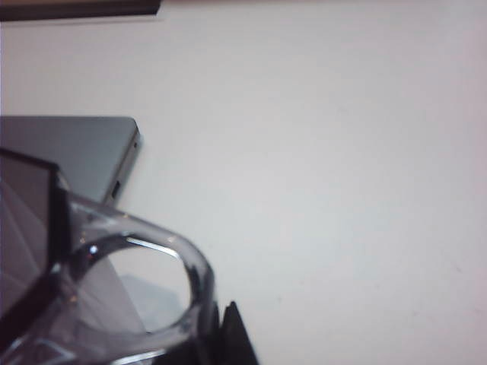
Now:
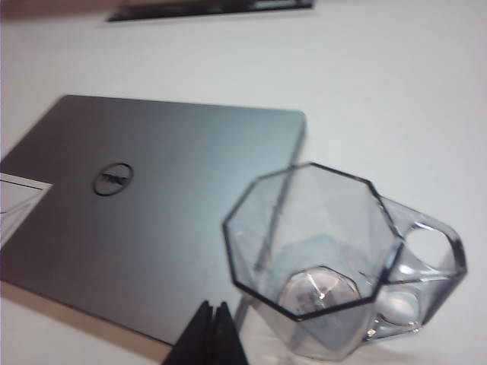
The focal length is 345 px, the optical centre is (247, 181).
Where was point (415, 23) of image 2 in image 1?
[256, 27]
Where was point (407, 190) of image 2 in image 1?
[254, 199]
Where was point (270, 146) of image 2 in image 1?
[86, 163]
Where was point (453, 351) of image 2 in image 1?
out of view
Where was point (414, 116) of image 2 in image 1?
[258, 119]
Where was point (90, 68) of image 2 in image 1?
out of view
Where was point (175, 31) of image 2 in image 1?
out of view
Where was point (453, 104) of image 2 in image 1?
[296, 104]
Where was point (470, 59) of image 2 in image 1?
[309, 60]
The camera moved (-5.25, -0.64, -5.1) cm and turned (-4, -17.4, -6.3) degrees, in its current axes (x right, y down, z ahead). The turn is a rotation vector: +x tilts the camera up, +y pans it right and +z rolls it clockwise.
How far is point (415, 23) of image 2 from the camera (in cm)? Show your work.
Match in image 1: (256, 27)
Lens distortion: small
Corrected for the turn = (256, 27) rotated by (4, 17.4, 6.3) degrees = (388, -6)
Parallax in y = -6 - 23 = -29 px
Pixels from centre = -6 - 181 = -187 px
Depth = (focal length * move down - pixels from centre * move ahead) / parallax = (345 * (-0.64) - (-187) * (-5.1)) / (-29) = (-220.8 - 953.7) / (-29) = -1174.5 / (-29) = 40.5 cm
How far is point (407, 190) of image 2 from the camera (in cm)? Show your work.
Match in image 1: (254, 199)
Lens distortion: small
Corrected for the turn = (254, 199) rotated by (4, 17.4, 6.3) degrees = (362, 182)
Parallax in x = 362 - 407 = -45 px
Pixels from centre = 362 - 247 = 115 px
Depth = (focal length * move right - pixels from centre * move ahead) / parallax = (345 * (-5.25) - 115 * (-5.1)) / (-45) = (-1811.25 - (-586.5)) / (-45) = -1224.75 / (-45) = 27.2 cm
